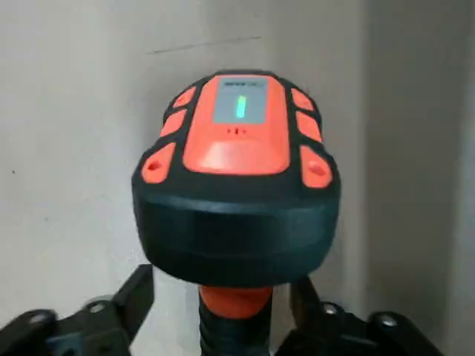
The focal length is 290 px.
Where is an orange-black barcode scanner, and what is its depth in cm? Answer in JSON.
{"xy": [236, 182], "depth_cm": 8.3}
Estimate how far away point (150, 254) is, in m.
0.088
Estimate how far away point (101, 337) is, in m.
0.083
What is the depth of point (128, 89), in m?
0.159
